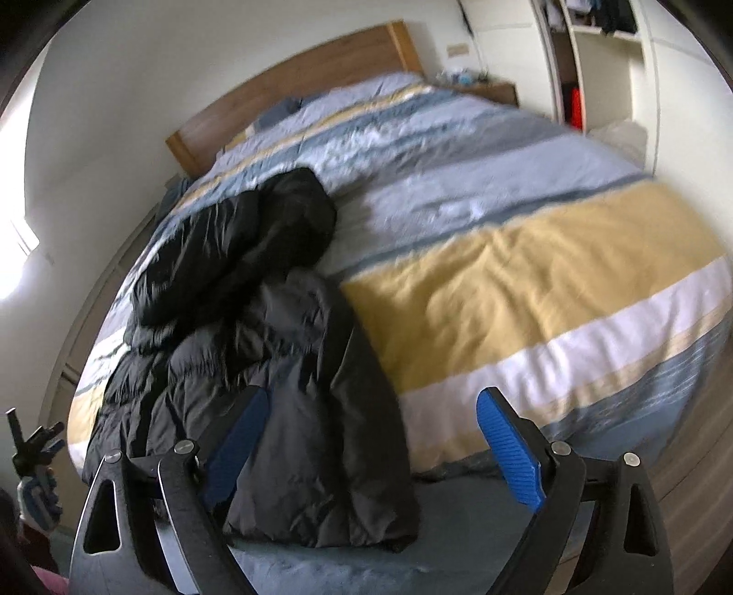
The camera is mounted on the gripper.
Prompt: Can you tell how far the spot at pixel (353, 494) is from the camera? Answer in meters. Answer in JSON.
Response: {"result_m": 0.153}

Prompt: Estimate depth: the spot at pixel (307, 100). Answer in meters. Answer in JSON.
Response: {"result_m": 1.430}

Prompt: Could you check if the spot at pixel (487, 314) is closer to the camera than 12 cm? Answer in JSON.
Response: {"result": false}

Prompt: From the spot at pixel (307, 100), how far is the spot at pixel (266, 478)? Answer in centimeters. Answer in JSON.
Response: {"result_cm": 198.6}

